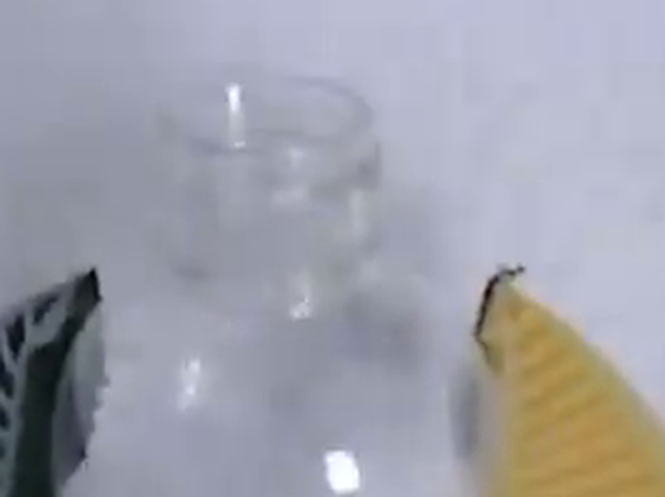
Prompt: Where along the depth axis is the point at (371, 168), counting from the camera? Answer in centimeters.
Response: 12.6 centimeters from the camera.

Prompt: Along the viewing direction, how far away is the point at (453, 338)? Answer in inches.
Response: It's 5.4 inches away.

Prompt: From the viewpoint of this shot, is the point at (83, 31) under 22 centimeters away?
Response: Yes

